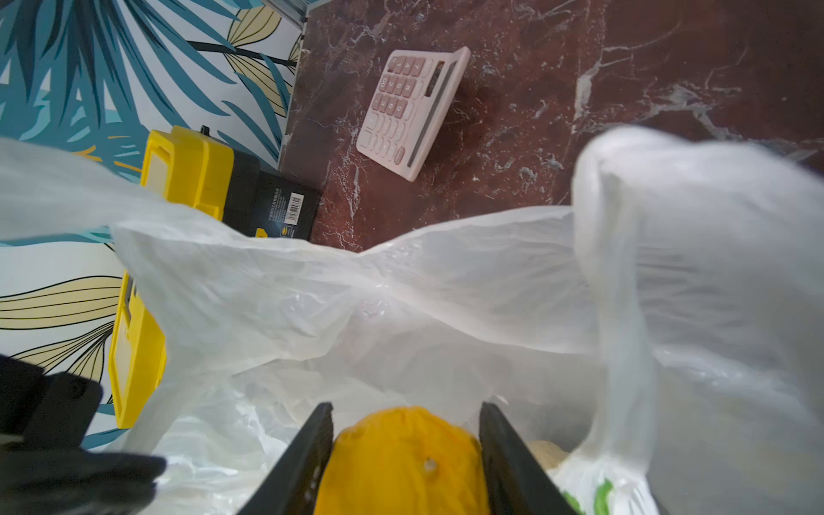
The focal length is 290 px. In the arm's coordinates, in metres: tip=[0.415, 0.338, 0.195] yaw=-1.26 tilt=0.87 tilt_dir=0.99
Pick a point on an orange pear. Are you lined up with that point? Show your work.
Orange pear: at (402, 464)
Going straight down, the gripper lands at: (407, 418)
Error right in the picture ≈ 0.008 m
Error up in the picture ≈ -0.006 m
Picture right, in the arm's axes = (cos(yaw), sin(yaw)) = (cos(-1.26), sin(-1.26)) = (0.306, -0.952)
Picture up, in the arm's axes = (-sin(yaw), cos(yaw)) = (0.952, 0.306)
Move = error right × picture right + error up × picture up = 0.008 × (0.306, -0.952) + (-0.006) × (0.952, 0.306) = (-0.003, -0.009) m
New position = tip + move = (0.415, 0.338) + (-0.003, -0.009) = (0.412, 0.329) m
Length of the move = √((-0.003)² + (-0.009)²) = 0.009 m
Lined up (within 0.02 m)? 0.009 < 0.02, so yes
